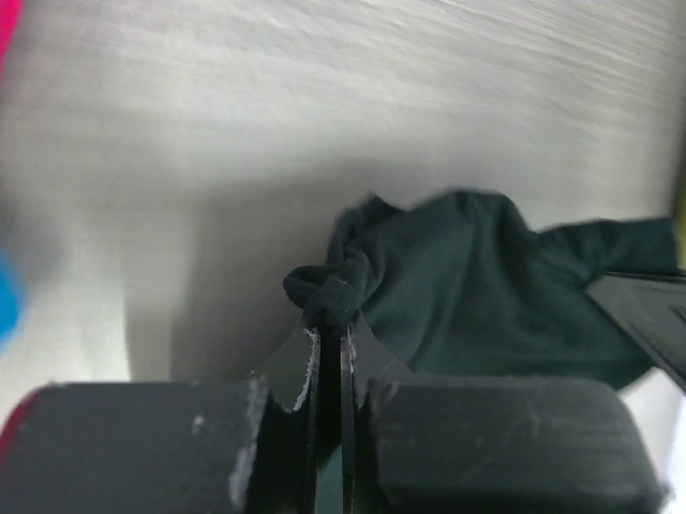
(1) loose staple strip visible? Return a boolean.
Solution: False
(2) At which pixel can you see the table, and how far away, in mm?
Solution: (322, 107), 223 mm
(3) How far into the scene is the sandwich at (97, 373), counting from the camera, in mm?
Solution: The camera can't see the sandwich from here.
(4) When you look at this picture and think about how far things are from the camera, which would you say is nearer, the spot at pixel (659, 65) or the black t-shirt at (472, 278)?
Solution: The black t-shirt at (472, 278)
